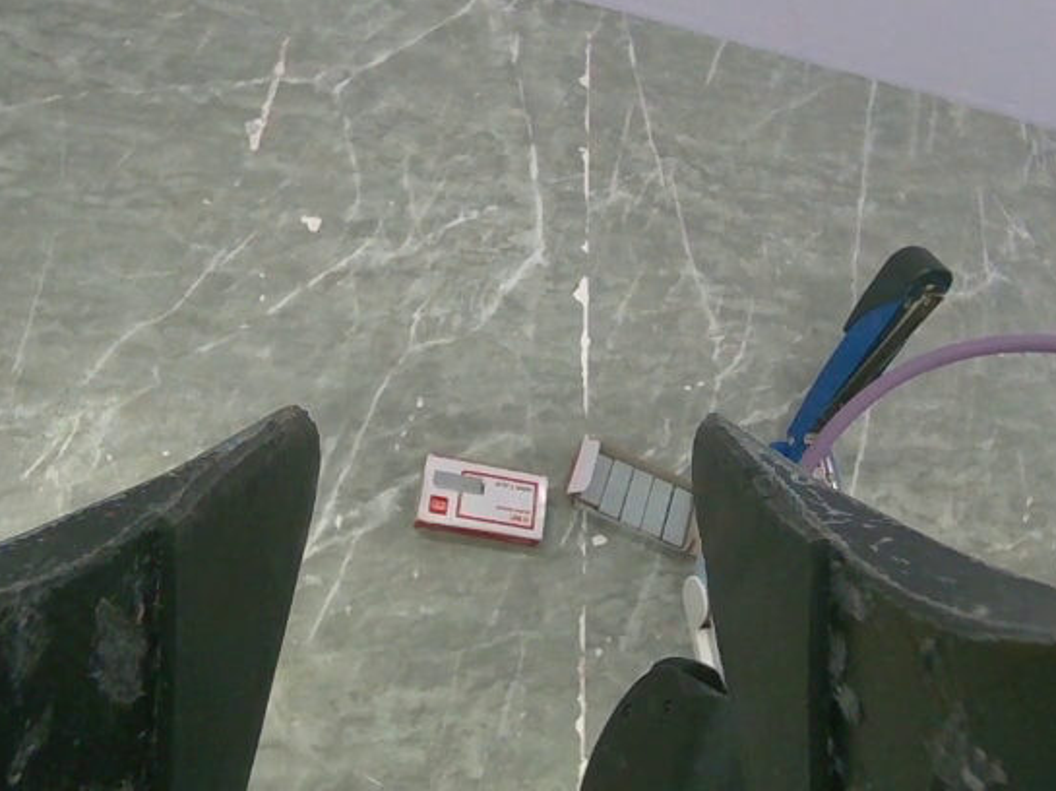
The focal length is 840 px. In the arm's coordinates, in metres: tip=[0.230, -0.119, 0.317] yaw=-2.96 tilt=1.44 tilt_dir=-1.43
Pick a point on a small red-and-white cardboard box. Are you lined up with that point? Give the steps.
Small red-and-white cardboard box: pixel (479, 499)
Going straight down, the gripper lands at: (333, 682)
Gap right in the picture: about 0.063 m
Gap up in the picture: about 0.093 m
Picture right, in the arm's axes = (cos(yaw), sin(yaw)) = (cos(-2.96), sin(-2.96)) = (-0.984, -0.181)
Picture up, in the arm's axes = (-sin(yaw), cos(yaw)) = (0.181, -0.984)
Move = gap right * picture right + gap up * picture up = 0.063 * (-0.984, -0.181) + 0.093 * (0.181, -0.984) = (-0.045, -0.103) m
New position = tip + move = (0.230, -0.119) + (-0.045, -0.103) = (0.185, -0.222) m
Length of the move = sqrt((-0.045)^2 + (-0.103)^2) = 0.112 m
Lined up (within 0.02 m)? 0.112 >= 0.02, so no
